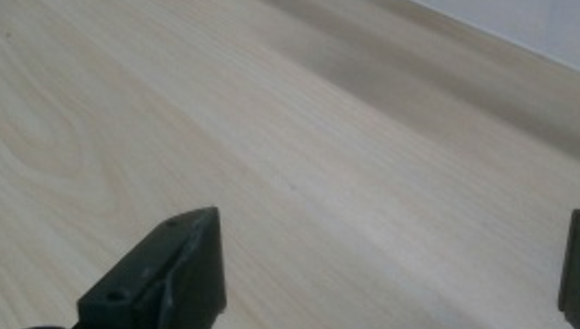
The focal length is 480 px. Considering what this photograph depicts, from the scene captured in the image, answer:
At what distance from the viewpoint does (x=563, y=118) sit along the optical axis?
0.158 metres

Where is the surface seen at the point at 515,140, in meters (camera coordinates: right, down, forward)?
(0.079, -0.009, 0.158)

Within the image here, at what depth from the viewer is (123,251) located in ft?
0.570

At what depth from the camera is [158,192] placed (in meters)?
0.185

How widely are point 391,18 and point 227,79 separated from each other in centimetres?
7.6

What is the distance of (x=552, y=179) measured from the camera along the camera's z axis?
0.478ft

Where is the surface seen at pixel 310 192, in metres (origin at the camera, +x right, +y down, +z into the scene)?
(0.008, 0.010, 0.168)

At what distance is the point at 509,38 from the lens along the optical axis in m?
0.185

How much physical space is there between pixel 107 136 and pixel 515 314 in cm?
17.3

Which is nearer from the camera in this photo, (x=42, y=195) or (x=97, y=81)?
(x=42, y=195)

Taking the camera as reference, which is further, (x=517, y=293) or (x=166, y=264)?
(x=517, y=293)

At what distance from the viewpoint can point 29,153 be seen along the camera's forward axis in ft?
0.714

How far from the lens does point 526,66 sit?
6.90 inches

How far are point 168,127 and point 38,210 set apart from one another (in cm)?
5.9

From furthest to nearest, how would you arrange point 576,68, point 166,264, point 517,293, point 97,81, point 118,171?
point 97,81
point 118,171
point 576,68
point 517,293
point 166,264

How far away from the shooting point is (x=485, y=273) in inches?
5.30

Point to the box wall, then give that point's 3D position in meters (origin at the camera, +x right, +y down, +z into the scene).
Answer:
(541, 7), at (0.104, -0.065, 0.190)

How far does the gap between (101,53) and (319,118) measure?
12.4 cm
